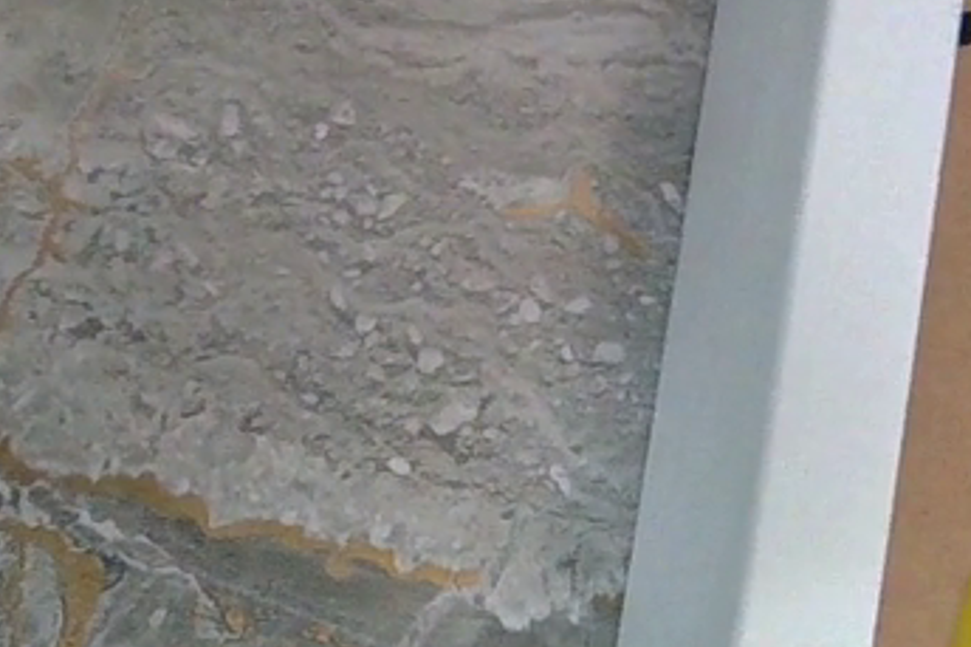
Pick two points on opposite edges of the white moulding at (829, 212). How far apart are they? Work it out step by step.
Actual size ~ 2.9 cm
Edges: (689, 192), (930, 227)
Size in pixels = sqrt((930 - 689)**2 + (227 - 192)**2) = 244 px
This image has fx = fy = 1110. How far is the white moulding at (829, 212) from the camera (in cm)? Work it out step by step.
Depth = focal length * actual size / size in pixels = 1110 * 2.9 / 244 = 13.2 cm
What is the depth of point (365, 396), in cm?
13.5
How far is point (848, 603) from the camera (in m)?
0.125
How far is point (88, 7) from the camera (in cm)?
12.7
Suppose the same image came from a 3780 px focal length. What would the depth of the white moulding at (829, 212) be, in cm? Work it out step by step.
Depth = focal length * actual size / size in pixels = 3780 * 2.9 / 244 = 44.9 cm
